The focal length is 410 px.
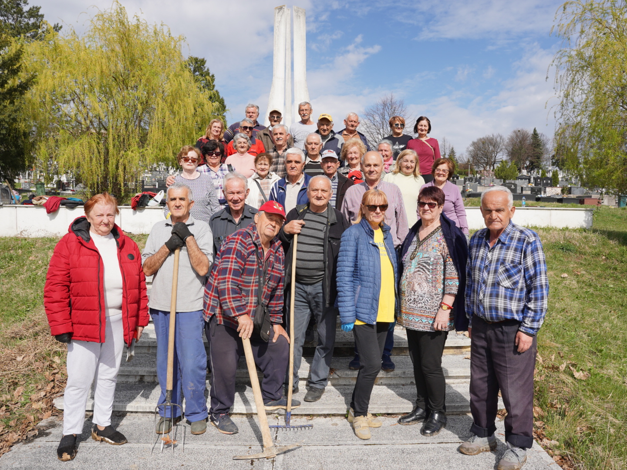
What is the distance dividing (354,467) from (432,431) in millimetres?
881

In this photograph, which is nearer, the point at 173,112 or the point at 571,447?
the point at 571,447

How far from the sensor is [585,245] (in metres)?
11.3

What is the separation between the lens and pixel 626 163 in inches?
540

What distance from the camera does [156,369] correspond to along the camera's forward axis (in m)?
4.10

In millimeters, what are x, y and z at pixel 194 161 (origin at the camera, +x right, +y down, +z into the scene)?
(-1465, -906, 5015)

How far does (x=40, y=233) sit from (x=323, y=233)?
11.6m

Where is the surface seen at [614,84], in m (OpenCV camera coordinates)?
(9.57, -4.79, 13.25)

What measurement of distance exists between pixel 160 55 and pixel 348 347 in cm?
1508

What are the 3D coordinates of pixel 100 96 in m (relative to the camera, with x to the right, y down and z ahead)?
(-7.93, -5.14, 15.04)

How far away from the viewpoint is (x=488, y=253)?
3282mm

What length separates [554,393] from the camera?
4632mm

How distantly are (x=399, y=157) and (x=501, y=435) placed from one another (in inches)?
126

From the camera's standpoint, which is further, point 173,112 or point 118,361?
point 173,112

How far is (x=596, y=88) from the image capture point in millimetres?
13595

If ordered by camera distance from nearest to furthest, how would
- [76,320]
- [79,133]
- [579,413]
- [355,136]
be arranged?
[76,320] → [579,413] → [355,136] → [79,133]

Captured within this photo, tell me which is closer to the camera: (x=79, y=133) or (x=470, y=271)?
(x=470, y=271)

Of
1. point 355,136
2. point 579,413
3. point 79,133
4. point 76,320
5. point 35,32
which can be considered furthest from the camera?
point 35,32

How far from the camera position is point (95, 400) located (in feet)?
11.7

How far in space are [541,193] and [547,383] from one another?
107 ft

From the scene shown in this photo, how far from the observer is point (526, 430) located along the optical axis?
127 inches

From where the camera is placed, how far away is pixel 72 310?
10.7 ft

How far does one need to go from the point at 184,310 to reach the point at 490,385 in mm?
2649
